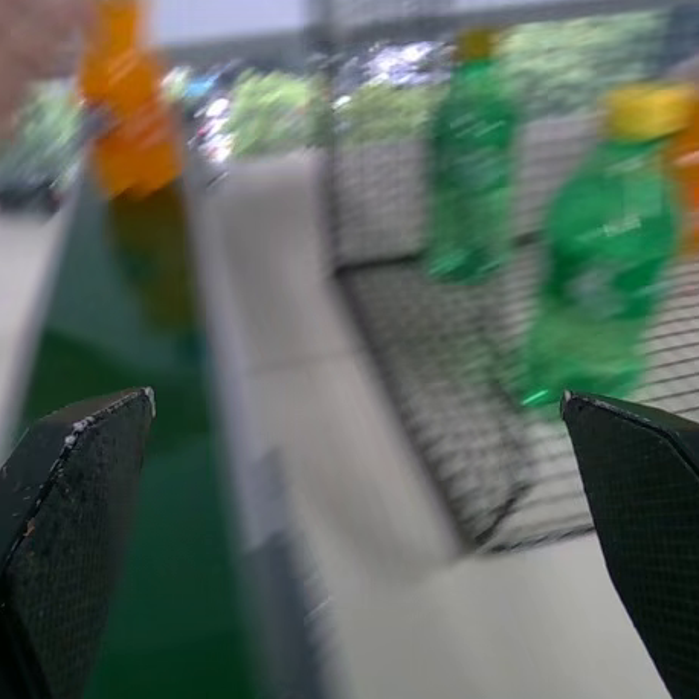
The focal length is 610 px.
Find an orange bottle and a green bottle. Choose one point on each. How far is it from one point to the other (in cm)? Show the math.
Orange bottle: pixel (145, 156), depth ≈ 43.9 cm
Green bottle: pixel (472, 159), depth ≈ 37.2 cm
Difference in the image plane ≈ 22.1 cm
Depth difference = 43.9 − 37.2 = 6.7 cm
Distance = √(difference in the image plane² + depth difference²) = √(22.1² + 6.7²) = 23.1 cm
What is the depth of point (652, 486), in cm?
7.6
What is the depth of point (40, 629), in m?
0.06
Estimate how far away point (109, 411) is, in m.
0.08
